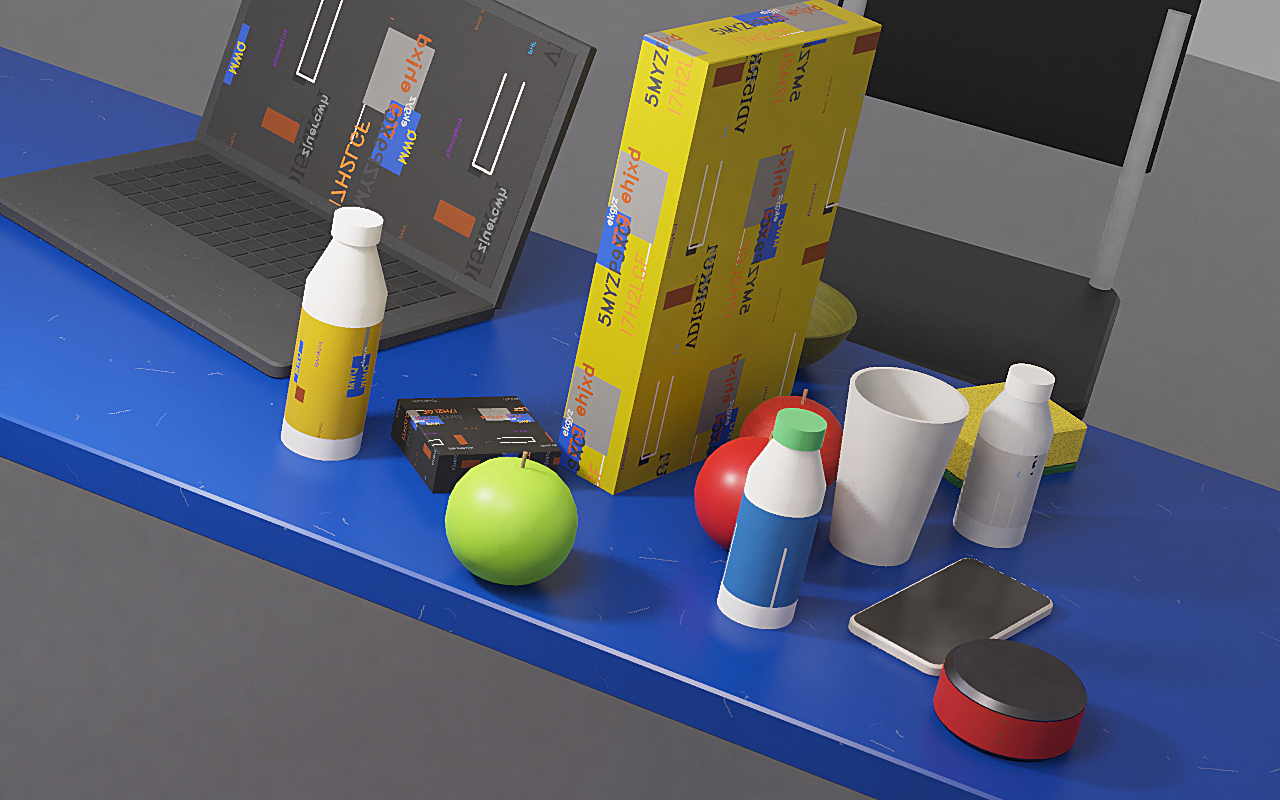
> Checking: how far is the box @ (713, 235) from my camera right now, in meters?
1.81
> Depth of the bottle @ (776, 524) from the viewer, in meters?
1.70
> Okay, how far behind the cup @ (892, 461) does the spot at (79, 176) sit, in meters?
0.31
